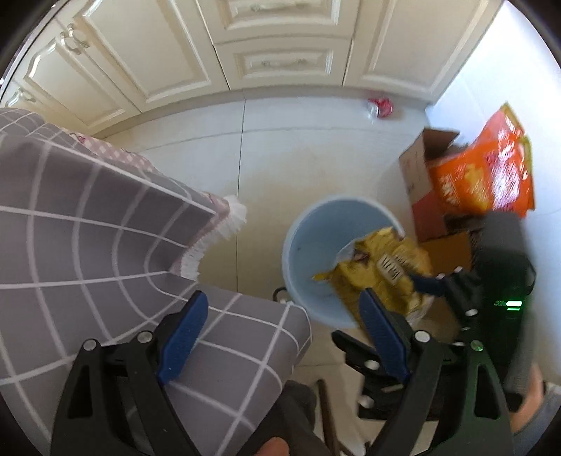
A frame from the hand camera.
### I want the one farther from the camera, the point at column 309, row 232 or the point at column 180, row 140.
point at column 180, row 140

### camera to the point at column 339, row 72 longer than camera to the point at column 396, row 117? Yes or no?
No

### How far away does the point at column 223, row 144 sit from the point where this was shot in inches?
27.8

